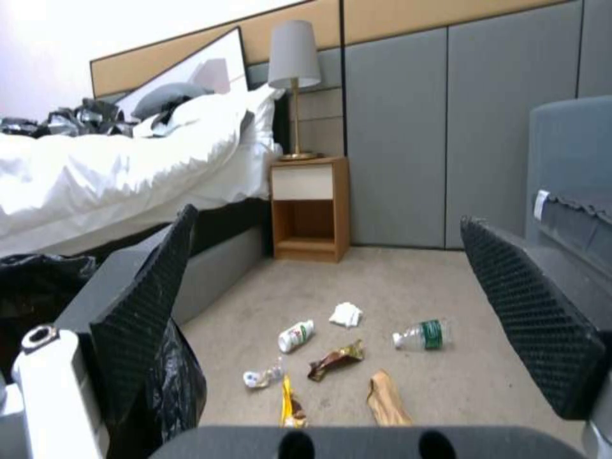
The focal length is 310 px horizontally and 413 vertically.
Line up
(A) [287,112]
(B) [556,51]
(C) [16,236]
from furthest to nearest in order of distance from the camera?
(A) [287,112], (B) [556,51], (C) [16,236]

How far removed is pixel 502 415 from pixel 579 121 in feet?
3.522

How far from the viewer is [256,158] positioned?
5.252 ft

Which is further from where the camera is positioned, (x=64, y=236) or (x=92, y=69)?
(x=92, y=69)

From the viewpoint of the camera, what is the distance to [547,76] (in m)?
1.441

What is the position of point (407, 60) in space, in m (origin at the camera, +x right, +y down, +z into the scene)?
(0.544, -0.695, 1.658)

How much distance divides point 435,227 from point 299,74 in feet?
3.227

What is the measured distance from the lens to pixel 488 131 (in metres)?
1.569

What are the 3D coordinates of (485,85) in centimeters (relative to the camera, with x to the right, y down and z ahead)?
(90.0, -55.6, 154.3)

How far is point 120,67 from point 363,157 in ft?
6.105

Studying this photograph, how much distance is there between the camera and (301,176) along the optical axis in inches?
64.74

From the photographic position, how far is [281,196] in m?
1.712

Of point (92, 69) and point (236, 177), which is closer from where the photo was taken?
point (236, 177)

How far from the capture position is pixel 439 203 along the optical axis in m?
1.710

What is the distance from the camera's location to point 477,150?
160.0 centimetres

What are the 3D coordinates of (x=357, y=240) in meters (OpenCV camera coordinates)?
(0.315, 0.037, 1.929)

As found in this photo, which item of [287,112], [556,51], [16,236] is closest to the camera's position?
[16,236]

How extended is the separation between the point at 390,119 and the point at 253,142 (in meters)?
0.769

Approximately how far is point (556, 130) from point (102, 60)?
2879 mm

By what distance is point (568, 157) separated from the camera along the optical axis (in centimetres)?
125.5

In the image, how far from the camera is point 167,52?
6.897 ft

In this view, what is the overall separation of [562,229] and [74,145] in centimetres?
148.2
